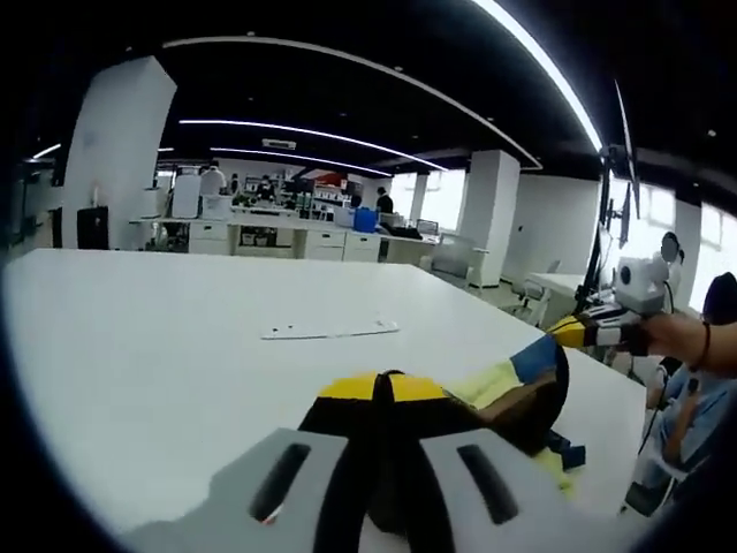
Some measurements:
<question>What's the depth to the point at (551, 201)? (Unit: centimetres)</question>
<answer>370.5</answer>
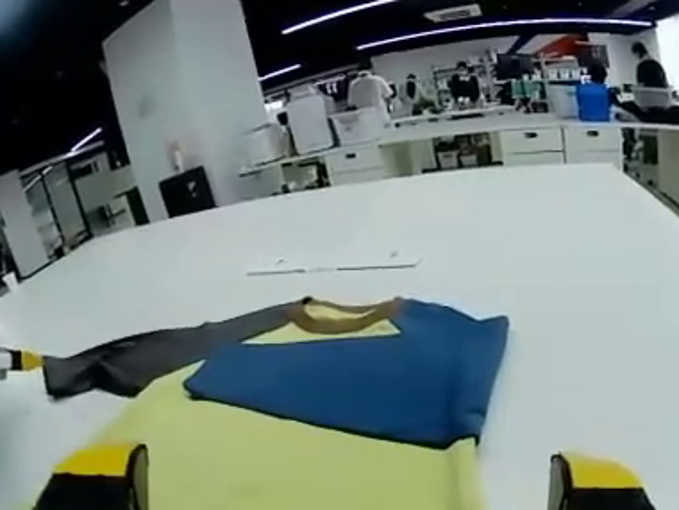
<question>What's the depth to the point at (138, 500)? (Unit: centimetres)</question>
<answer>7.3</answer>
